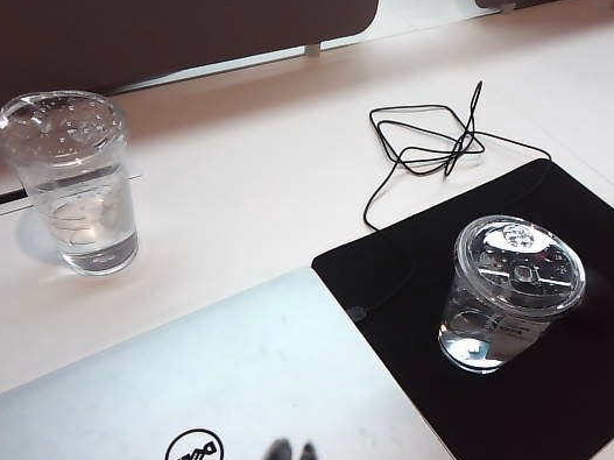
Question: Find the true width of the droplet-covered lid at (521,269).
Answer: 9.7 cm

